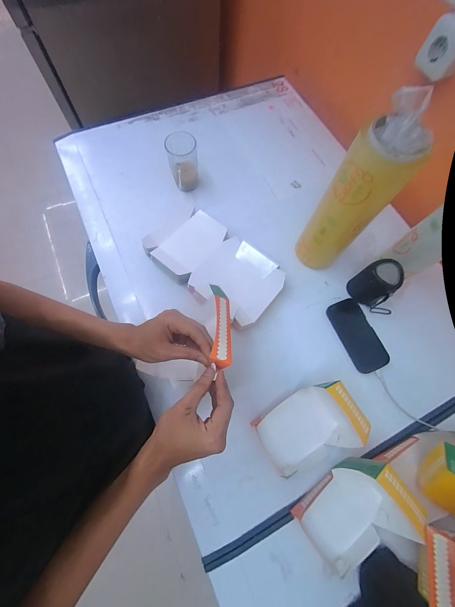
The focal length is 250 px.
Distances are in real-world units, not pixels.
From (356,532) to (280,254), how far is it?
59.3 cm

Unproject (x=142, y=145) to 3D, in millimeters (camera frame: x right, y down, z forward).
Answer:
(-262, -483, 755)

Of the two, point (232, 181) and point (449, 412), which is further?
point (232, 181)

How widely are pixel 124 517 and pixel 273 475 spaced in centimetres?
28.1

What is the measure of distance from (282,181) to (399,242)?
1.203 ft

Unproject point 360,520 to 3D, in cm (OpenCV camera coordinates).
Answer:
(24.9, 40.5, 46.0)

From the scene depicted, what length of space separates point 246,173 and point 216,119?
0.840 ft

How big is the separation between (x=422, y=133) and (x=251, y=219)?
40.5 cm

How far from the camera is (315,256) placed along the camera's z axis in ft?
1.925

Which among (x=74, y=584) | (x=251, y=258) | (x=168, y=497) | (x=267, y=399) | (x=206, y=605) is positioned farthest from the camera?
(x=168, y=497)

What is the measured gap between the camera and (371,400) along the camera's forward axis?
53.5 cm

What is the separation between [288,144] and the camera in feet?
2.577

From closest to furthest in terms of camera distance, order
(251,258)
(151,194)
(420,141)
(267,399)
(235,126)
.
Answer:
(420,141)
(267,399)
(251,258)
(151,194)
(235,126)

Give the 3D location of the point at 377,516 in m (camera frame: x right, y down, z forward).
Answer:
(0.275, 0.392, 0.452)

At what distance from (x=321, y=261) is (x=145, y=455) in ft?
1.754

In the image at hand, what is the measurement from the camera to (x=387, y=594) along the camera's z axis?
16.46 inches

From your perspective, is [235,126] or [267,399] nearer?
[267,399]

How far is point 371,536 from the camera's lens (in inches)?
17.35

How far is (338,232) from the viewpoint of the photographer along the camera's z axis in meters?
0.496

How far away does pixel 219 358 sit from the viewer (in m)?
0.349

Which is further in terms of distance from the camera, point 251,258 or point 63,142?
point 63,142

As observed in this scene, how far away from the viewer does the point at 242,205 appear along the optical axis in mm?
712

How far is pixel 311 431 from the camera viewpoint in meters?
0.497
